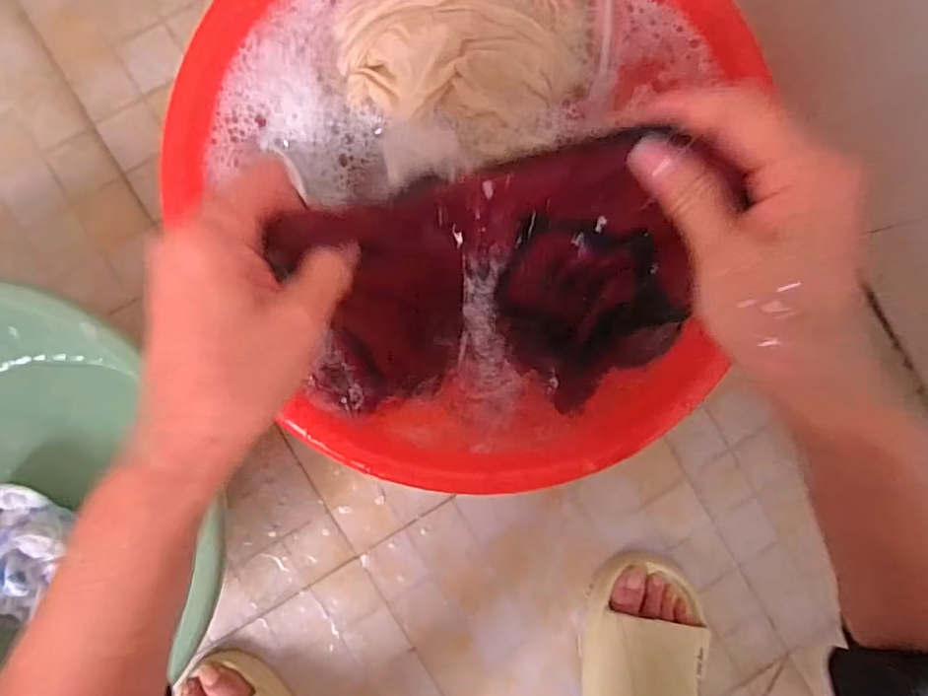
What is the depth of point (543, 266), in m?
0.30
